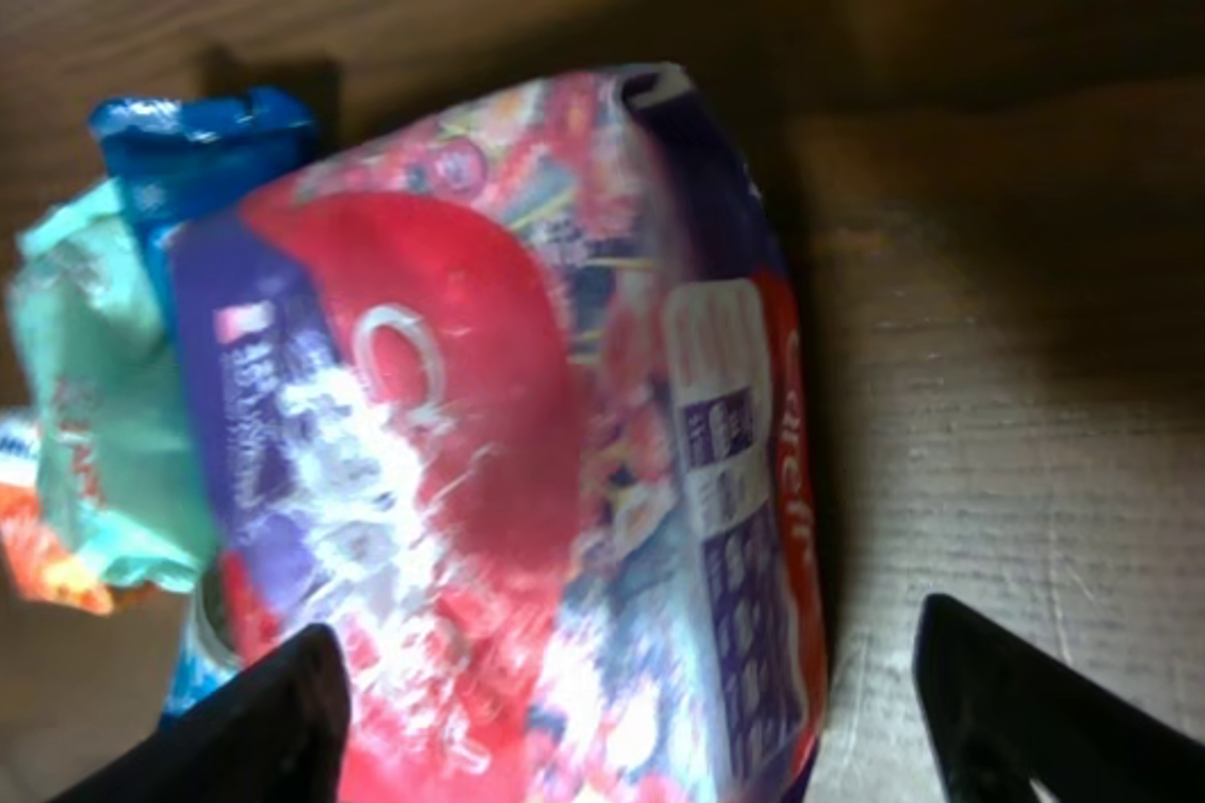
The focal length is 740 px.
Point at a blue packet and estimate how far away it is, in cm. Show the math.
Location: (194, 151)
Opposite edges: (125, 220), (315, 148)
Size in pixels = sqrt((315 - 125)**2 + (220 - 148)**2) = 203 px
True size ~ 5.2 cm
Distance from the camera = focal length * true size / size in pixels = 740 * 5.2 / 203 = 19.0 cm
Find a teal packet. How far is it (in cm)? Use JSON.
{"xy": [119, 481], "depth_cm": 19.9}
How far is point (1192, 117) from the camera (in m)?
0.107
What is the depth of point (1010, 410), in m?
0.127
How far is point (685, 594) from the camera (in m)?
0.102
